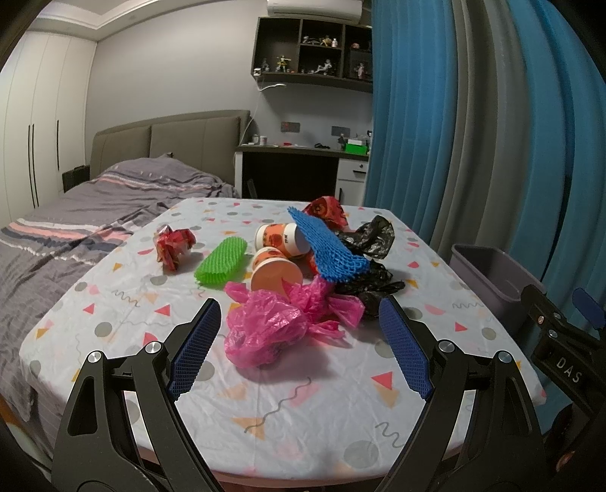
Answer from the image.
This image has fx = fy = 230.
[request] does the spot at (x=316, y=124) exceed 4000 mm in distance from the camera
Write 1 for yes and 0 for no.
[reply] 0
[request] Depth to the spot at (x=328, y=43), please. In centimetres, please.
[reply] The depth is 143.3 cm.
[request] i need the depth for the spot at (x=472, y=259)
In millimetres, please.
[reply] The spot at (x=472, y=259) sits about 514 mm away.
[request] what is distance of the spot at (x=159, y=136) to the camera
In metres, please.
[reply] 1.702 m from the camera.
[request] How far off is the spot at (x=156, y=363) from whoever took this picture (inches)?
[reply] 2.4 in.
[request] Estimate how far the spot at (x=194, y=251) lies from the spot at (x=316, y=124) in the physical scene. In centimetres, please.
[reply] About 191.0 cm, straight-line.
